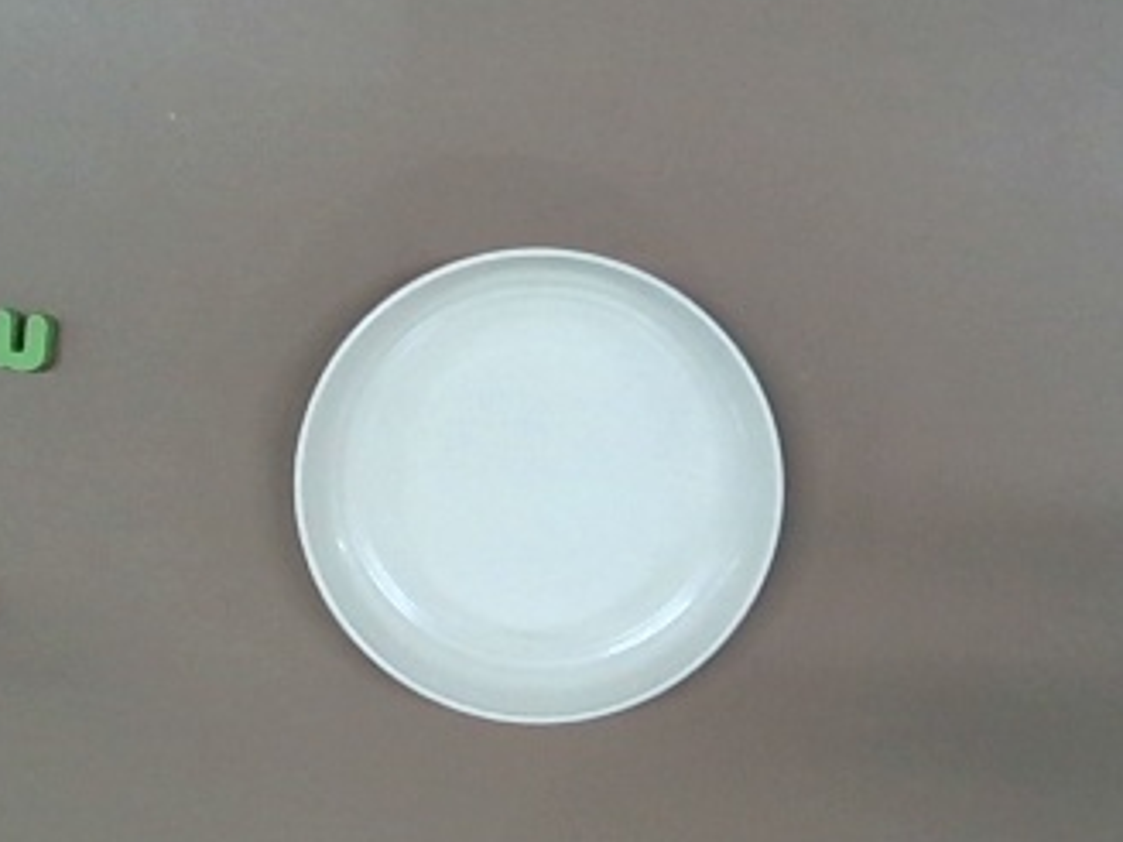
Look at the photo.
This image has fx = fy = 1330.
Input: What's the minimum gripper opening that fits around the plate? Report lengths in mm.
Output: Approximately 199 millimeters.
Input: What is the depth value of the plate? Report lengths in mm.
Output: Approximately 559 millimeters.
